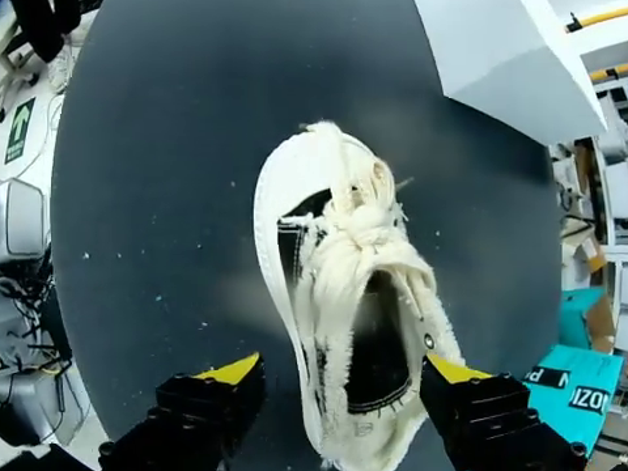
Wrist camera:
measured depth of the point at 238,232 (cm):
18.3
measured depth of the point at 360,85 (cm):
22.4
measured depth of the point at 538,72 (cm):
17.2
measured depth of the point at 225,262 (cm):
17.9
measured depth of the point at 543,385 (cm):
25.8
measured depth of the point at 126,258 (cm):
15.6
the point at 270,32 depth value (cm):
19.8
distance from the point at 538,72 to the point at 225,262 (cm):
33.4
